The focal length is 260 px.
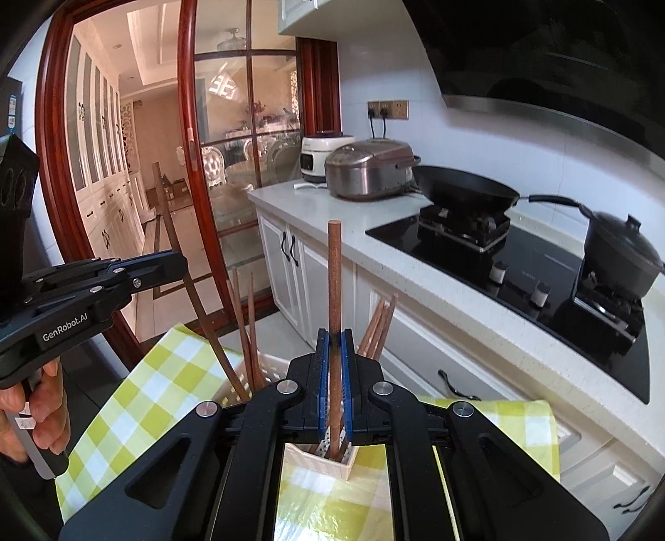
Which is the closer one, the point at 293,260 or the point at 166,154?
the point at 293,260

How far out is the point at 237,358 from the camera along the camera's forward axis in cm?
44.7

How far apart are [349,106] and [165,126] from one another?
4.648m

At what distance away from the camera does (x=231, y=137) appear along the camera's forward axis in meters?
1.127

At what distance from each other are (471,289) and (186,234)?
11.215ft

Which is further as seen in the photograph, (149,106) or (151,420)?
(149,106)

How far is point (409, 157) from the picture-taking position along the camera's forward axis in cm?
86.7

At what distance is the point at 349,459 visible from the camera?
0.671ft

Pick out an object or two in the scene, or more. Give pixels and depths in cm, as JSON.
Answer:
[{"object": "yellow-green checked cloth", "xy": [137, 395], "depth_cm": 34.8}]

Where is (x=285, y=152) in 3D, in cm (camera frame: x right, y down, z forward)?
(-28.4, -71.9, 137.4)

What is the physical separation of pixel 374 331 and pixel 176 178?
229.30 inches

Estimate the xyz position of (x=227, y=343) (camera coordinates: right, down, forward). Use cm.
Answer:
(-64.2, 41.0, 141.5)

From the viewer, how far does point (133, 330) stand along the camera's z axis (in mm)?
1404

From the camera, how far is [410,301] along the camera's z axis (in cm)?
53.2

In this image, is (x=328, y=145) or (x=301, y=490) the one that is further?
(x=328, y=145)

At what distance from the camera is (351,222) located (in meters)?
0.736

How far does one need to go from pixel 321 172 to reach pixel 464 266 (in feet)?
2.752

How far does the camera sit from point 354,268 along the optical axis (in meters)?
0.672
